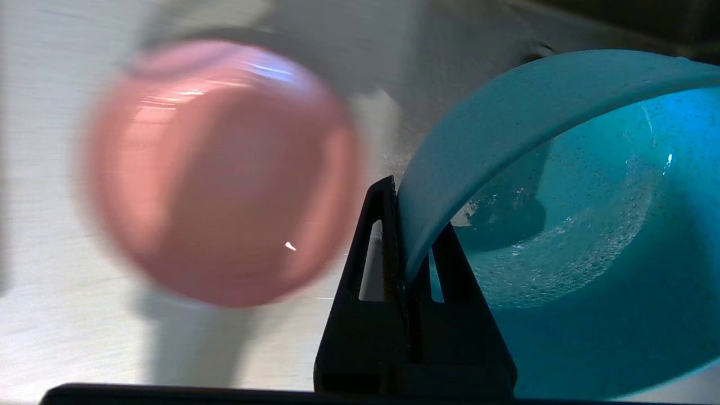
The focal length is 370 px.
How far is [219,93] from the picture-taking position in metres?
0.273

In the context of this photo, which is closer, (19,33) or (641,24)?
(19,33)

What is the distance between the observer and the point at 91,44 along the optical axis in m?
0.250

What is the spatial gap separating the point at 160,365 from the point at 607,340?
0.334 metres

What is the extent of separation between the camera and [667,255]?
0.539 feet

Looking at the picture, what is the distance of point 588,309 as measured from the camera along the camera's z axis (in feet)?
0.582

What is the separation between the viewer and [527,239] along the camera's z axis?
0.596ft

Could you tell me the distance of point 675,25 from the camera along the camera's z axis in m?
0.487

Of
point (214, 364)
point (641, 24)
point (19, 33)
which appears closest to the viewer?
point (19, 33)

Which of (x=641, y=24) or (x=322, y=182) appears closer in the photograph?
(x=322, y=182)

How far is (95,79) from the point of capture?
25.1 centimetres

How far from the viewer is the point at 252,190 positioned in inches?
11.33

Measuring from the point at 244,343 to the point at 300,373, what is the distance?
0.208ft

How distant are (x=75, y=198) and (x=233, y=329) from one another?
0.160m

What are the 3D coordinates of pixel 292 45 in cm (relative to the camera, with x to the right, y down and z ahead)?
(-5.3, -12.4, 28.1)

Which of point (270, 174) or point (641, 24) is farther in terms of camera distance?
point (641, 24)

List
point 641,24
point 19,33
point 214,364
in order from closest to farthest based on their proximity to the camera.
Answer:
point 19,33 → point 214,364 → point 641,24

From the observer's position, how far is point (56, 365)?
0.297 meters

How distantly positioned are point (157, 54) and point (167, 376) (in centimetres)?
26.7

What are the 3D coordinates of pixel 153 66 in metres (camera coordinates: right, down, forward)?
(-0.146, -0.099, 0.254)

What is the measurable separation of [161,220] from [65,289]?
9.5 centimetres

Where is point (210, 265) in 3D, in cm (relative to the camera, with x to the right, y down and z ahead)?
(-12.1, 4.7, 29.3)

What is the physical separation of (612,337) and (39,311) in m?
0.384
